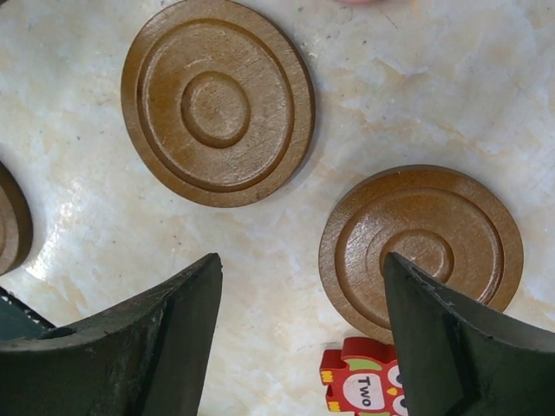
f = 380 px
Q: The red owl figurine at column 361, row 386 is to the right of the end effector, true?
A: yes
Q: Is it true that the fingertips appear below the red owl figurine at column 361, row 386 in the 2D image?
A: No.
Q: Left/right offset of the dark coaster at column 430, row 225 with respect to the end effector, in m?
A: Estimate: 0.067 metres right.
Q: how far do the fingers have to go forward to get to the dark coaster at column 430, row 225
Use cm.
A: 4.3 centimetres ahead.
